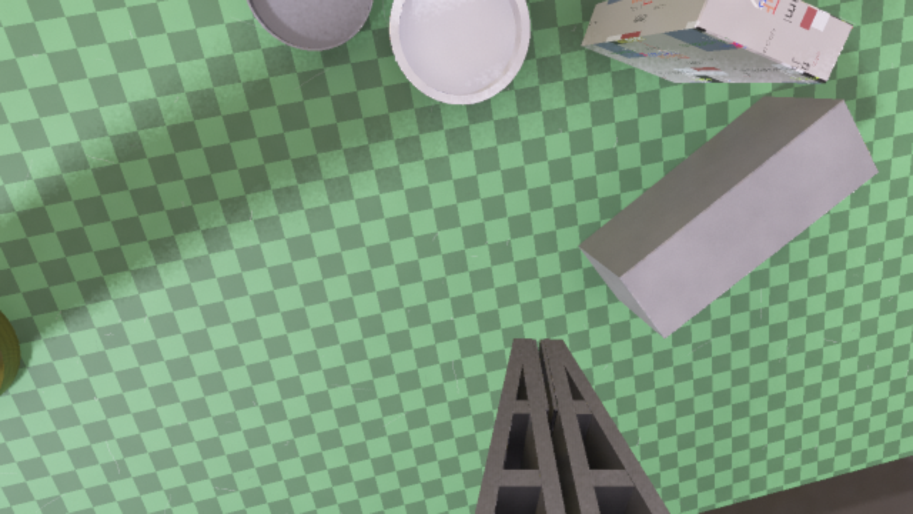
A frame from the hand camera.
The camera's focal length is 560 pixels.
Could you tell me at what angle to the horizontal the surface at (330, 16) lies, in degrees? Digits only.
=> 0
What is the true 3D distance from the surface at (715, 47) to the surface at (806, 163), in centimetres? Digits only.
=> 11.9
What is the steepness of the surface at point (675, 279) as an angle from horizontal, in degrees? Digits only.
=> 0
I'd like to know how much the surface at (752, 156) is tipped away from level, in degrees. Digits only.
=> 90
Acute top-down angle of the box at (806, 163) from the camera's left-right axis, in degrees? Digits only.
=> 39
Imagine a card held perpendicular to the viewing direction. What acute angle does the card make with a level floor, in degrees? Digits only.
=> 20
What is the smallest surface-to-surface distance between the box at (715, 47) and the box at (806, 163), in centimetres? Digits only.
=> 4.7
